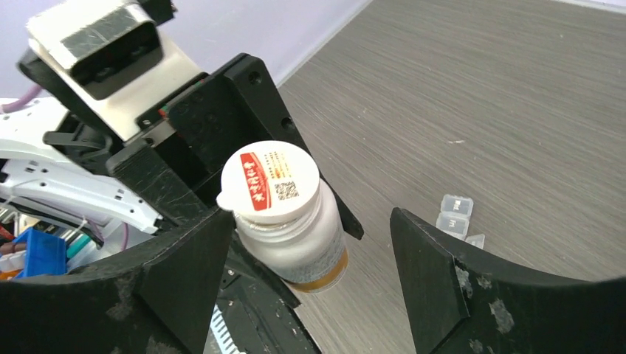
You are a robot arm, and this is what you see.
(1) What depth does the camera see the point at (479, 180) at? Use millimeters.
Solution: approximately 474 mm
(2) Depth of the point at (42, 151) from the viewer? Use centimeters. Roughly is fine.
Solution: approximately 32 cm
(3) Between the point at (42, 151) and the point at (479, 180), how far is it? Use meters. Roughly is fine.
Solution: approximately 0.54 m
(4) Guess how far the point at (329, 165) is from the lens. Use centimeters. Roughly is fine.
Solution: approximately 60 cm
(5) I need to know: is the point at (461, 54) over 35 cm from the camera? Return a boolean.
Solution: true
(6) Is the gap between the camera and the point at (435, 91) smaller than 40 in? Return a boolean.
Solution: true
